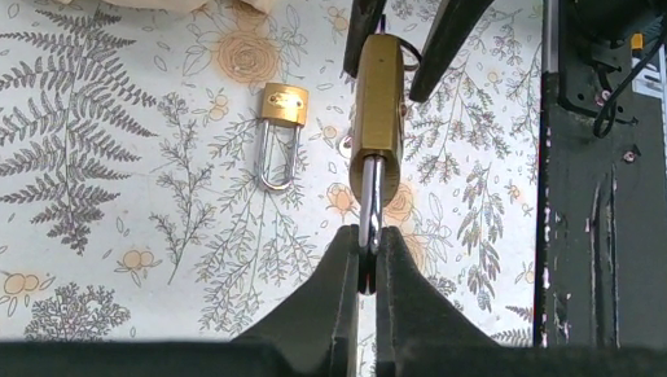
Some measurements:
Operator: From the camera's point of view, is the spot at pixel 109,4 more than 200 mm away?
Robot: Yes.
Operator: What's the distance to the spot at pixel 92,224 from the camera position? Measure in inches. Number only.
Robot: 13.2
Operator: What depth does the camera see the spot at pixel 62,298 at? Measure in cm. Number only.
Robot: 32.3
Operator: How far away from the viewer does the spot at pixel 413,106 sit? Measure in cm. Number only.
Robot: 41.3
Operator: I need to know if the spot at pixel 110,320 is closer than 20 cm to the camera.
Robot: No.
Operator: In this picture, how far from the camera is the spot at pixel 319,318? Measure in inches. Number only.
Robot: 3.4
